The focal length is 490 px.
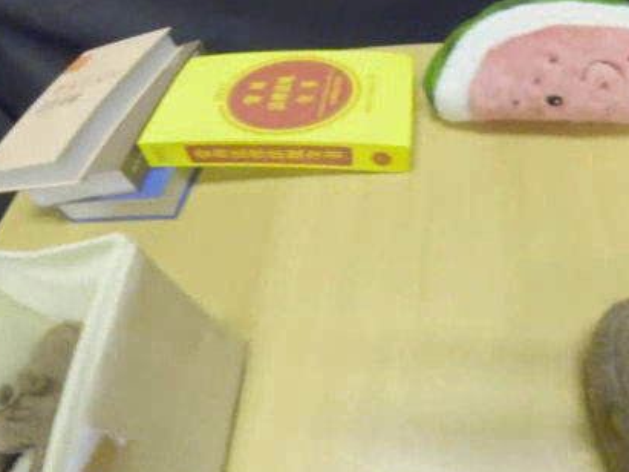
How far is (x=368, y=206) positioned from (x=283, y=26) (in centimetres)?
45.5

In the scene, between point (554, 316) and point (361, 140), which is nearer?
point (554, 316)

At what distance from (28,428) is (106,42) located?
0.752m

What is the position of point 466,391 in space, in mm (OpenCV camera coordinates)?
(106, 122, 318)

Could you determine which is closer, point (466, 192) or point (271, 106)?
point (466, 192)

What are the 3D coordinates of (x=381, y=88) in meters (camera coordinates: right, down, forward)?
(0.067, -0.178, 0.489)

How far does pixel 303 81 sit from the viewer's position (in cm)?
50.7

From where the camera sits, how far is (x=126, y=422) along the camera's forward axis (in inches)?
9.15

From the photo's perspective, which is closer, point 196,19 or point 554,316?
point 554,316

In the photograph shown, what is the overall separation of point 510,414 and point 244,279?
0.847 feet

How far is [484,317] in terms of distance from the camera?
0.351 m

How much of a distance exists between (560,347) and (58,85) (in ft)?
2.255

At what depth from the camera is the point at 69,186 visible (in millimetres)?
488

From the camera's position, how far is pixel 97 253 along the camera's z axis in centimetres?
26.9

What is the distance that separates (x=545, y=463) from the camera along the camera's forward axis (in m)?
0.267

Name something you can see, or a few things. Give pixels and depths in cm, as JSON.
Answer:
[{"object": "box", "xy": [141, 396], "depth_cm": 25.0}, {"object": "yellow book", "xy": [285, 114], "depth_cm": 47.6}, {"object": "watermelon plush", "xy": [576, 60], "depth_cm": 37.5}, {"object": "worktop", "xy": [415, 368], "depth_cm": 34.1}]

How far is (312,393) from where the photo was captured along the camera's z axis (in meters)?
0.351

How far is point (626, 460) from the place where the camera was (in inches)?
8.49
